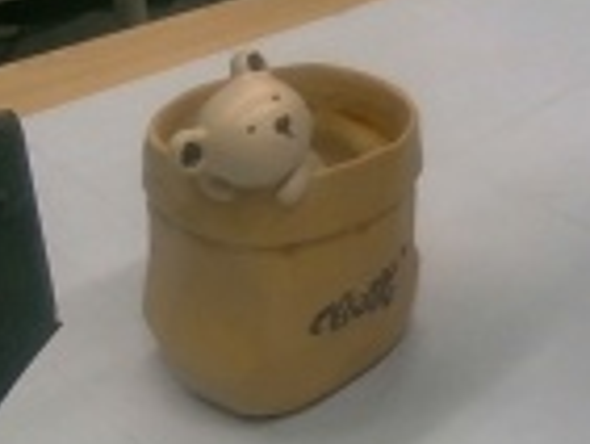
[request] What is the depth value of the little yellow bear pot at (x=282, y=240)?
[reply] About 23.7 cm.
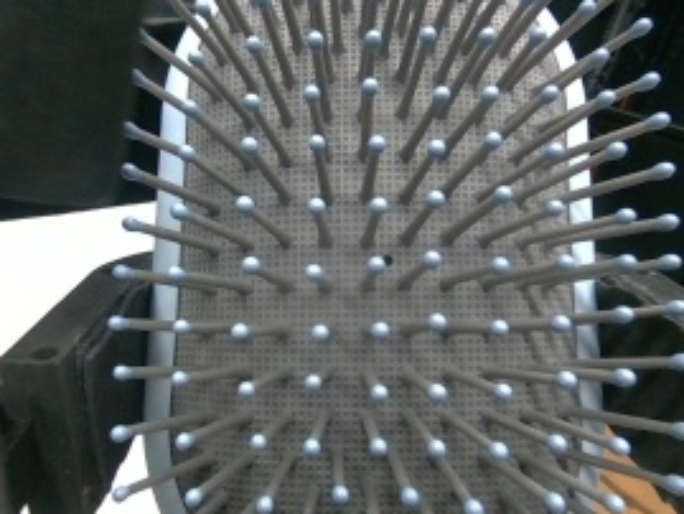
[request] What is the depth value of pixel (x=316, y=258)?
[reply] About 8.2 cm.
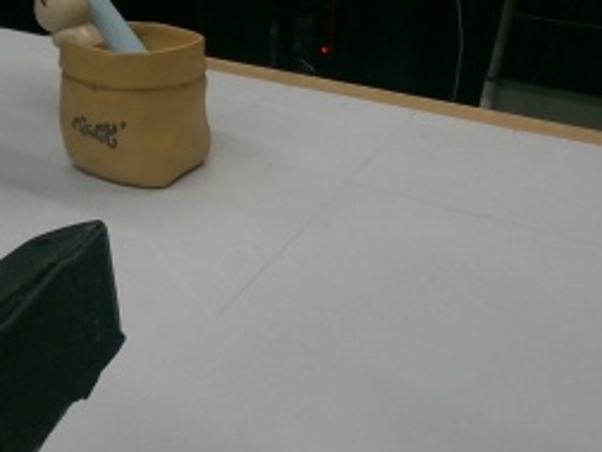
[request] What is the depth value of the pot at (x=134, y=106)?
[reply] About 27.4 cm.
